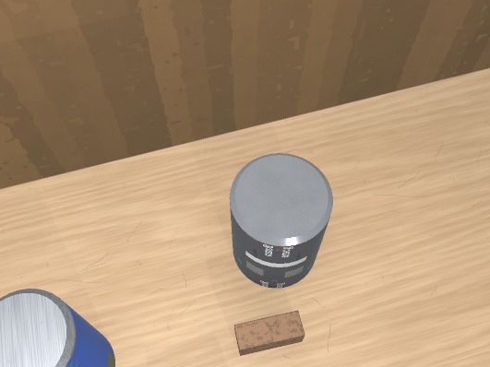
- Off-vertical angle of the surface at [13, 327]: 90°
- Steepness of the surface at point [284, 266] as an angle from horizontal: 90°
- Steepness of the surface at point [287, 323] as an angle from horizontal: 0°
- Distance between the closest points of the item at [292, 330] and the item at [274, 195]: 26 millimeters
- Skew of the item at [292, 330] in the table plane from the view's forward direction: 77°
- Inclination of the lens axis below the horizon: 63°
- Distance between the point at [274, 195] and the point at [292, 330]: 113 millimeters
